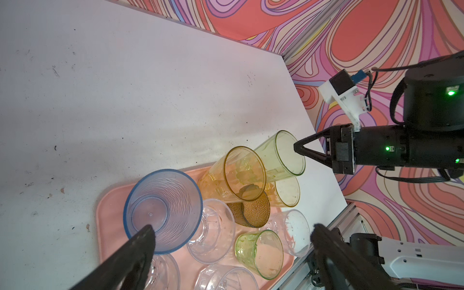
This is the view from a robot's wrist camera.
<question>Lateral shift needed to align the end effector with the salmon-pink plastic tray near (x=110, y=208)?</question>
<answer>196 mm to the left</answer>
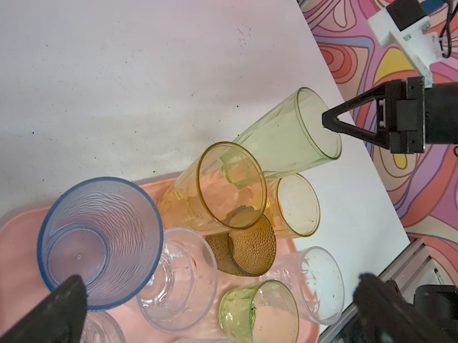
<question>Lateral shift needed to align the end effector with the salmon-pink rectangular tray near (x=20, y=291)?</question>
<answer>189 mm to the left</answer>
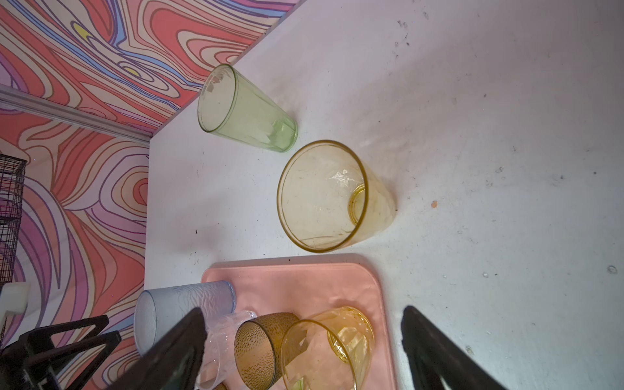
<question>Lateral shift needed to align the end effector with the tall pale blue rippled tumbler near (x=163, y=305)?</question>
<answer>191 mm to the left</answer>
